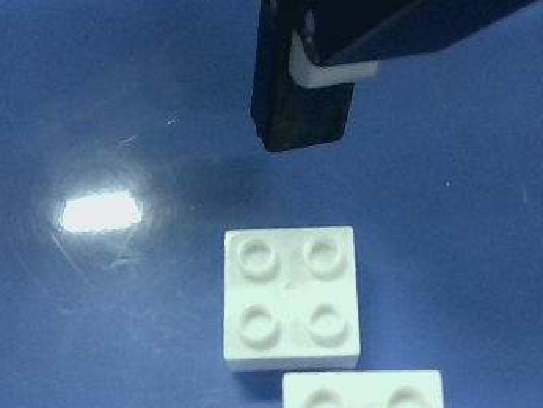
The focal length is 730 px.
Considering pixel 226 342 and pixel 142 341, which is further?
pixel 142 341

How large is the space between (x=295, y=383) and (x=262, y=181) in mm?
73

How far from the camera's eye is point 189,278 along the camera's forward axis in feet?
0.650

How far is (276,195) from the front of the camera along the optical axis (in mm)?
206

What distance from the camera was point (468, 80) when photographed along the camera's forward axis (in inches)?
8.48

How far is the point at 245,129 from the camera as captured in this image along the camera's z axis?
214mm

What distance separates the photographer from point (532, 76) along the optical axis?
215 millimetres

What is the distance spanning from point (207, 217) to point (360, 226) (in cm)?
4.2

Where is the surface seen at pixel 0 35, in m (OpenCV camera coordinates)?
(-0.084, -0.052, 0.230)

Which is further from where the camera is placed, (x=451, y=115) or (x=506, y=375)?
(x=451, y=115)

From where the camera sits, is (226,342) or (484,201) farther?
(484,201)

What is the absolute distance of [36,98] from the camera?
0.725 feet

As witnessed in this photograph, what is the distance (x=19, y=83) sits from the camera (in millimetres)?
223

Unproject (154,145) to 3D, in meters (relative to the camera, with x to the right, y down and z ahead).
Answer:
(-0.034, -0.017, 0.213)

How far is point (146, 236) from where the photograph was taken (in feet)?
0.667

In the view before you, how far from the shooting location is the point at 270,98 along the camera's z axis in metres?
0.162

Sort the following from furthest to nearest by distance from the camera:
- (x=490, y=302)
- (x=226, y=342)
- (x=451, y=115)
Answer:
(x=451, y=115), (x=490, y=302), (x=226, y=342)

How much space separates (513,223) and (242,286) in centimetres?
7.9

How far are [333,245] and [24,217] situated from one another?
8.9cm

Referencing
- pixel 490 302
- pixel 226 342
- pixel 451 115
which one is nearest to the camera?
pixel 226 342

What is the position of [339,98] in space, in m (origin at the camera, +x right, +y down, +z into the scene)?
(0.016, -0.025, 0.169)

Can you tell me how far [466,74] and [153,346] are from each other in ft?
0.392

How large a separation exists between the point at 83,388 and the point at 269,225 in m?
0.064
